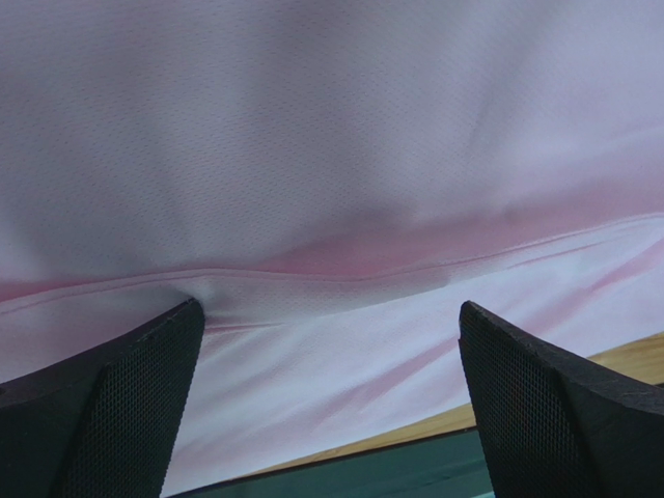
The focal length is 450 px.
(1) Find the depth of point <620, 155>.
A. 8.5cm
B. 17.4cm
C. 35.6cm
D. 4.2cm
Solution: B
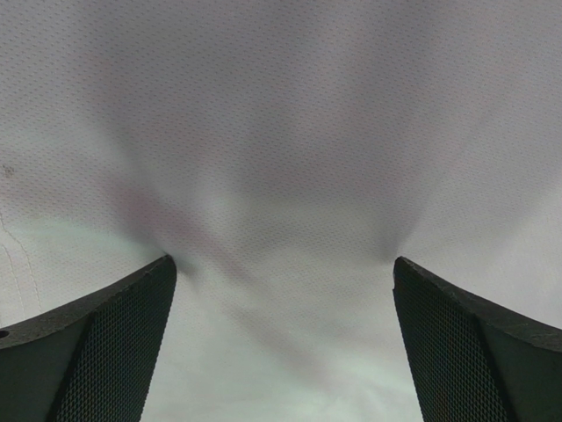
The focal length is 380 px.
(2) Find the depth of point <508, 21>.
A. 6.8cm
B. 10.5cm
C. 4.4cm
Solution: B
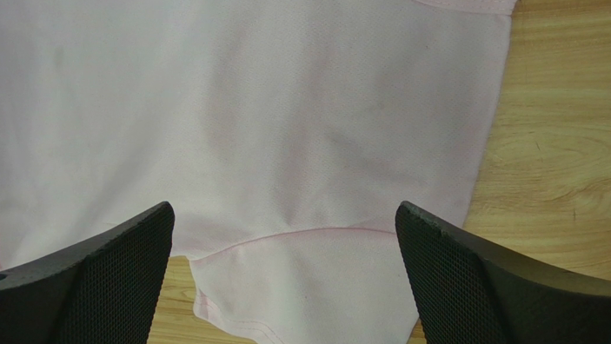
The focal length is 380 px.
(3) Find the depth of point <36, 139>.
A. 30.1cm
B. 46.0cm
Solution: A
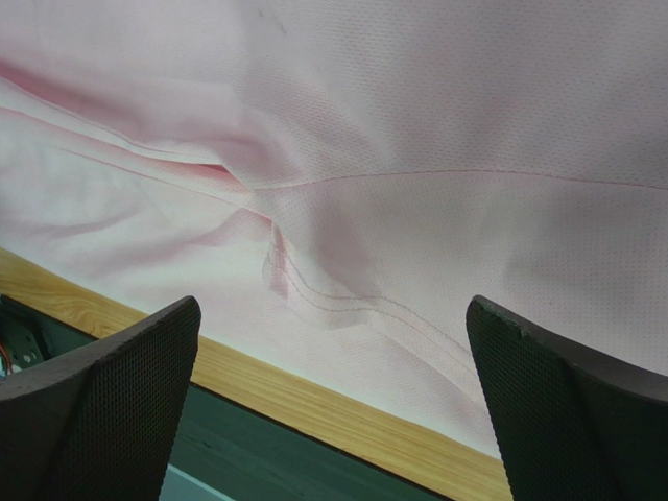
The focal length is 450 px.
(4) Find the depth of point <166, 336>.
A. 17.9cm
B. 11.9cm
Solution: B
